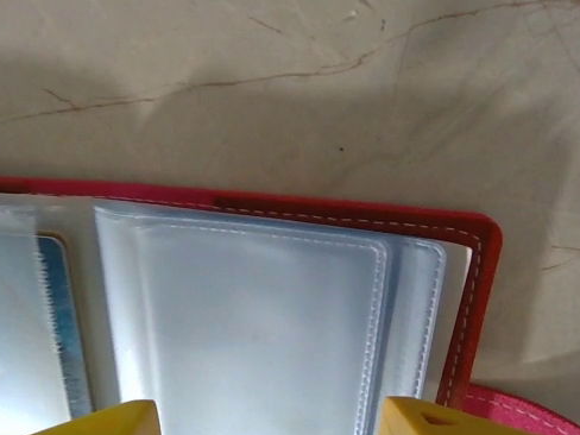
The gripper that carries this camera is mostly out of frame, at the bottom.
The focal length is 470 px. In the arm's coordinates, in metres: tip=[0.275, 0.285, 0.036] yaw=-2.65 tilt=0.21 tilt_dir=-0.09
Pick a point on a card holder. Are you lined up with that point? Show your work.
Card holder: pixel (259, 329)
Going straight down, the gripper lands at: (278, 384)
Error right in the picture ≈ -0.005 m
Error up in the picture ≈ 0.015 m
Picture right, in the arm's axes = (cos(yaw), sin(yaw)) = (cos(-2.65), sin(-2.65)) = (-0.882, -0.472)
Picture up, in the arm's axes = (-sin(yaw), cos(yaw)) = (0.472, -0.882)
Move = error right * picture right + error up * picture up = -0.005 * (-0.882, -0.472) + 0.015 * (0.472, -0.882) = (0.011, -0.011) m
New position = tip + move = (0.275, 0.285) + (0.011, -0.011) = (0.286, 0.274) m
Length of the move = sqrt(0.011^2 + (-0.011)^2) = 0.016 m
Lined up (within 0.02 m)? 0.016 < 0.02, so yes
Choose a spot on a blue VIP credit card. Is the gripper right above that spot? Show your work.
Blue VIP credit card: pixel (54, 252)
Going straight down, the gripper lands at: (278, 384)
Error right in the picture ≈ -0.050 m
Error up in the picture ≈ 0.030 m
Picture right, in the arm's axes = (cos(yaw), sin(yaw)) = (cos(-2.65), sin(-2.65)) = (-0.882, -0.472)
Picture up, in the arm's axes = (-sin(yaw), cos(yaw)) = (0.472, -0.882)
Move = error right * picture right + error up * picture up = -0.050 * (-0.882, -0.472) + 0.030 * (0.472, -0.882) = (0.058, -0.003) m
New position = tip + move = (0.275, 0.285) + (0.058, -0.003) = (0.333, 0.282) m
Length of the move = sqrt(0.058^2 + (-0.003)^2) = 0.058 m
Lined up (within 0.02 m)? 0.058 >= 0.02, so no
